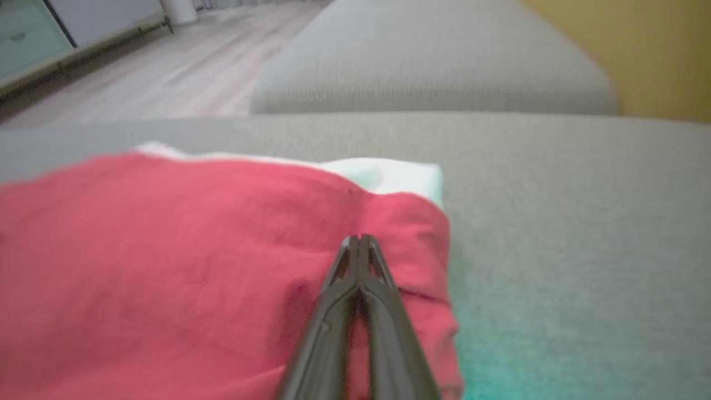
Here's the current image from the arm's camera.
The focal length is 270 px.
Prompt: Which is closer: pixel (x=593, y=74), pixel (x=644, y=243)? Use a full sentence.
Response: Of pixel (x=593, y=74) and pixel (x=644, y=243), the shallower in depth is pixel (x=644, y=243).

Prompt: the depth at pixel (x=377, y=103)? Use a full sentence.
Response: The z-distance from the camera to pixel (x=377, y=103) is 0.390 m.

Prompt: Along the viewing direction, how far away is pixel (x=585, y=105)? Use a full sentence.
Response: The distance between the camera and pixel (x=585, y=105) comes out to 0.365 m.

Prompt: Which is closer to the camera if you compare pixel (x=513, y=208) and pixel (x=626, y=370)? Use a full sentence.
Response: Between pixel (x=513, y=208) and pixel (x=626, y=370), the one that comes first in depth is pixel (x=626, y=370).

